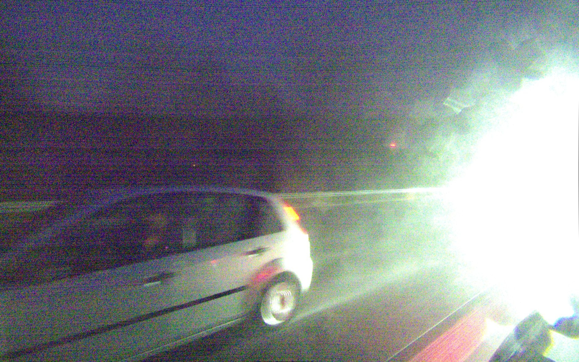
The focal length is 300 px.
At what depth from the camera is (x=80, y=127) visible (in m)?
19.0

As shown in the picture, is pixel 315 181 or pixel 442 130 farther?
pixel 442 130

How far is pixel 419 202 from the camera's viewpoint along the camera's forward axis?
61.7 ft

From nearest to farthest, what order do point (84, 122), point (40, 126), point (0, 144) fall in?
point (0, 144), point (40, 126), point (84, 122)

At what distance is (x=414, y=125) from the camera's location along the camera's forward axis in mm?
40172

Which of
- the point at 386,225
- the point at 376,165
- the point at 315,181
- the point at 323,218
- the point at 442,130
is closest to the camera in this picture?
the point at 386,225

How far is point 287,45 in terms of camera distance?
3.99 feet

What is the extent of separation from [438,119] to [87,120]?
37.7m

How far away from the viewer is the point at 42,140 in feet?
52.5

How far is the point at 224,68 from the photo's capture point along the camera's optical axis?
111cm

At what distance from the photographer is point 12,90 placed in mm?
13400

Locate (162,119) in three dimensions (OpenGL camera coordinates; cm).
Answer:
(-691, 315, -1682)

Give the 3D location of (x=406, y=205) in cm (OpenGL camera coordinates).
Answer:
(683, -151, -1695)

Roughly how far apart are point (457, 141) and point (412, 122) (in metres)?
20.5

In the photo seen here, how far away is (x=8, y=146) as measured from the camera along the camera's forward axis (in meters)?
13.4

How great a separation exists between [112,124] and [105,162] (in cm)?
234

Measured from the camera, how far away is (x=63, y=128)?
1575cm

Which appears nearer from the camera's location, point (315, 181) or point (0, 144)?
point (0, 144)

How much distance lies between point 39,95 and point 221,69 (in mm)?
18070

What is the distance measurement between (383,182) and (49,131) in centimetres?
2967

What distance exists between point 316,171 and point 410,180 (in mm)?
13927

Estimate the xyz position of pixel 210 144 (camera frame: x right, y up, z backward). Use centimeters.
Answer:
(-606, 260, -2420)
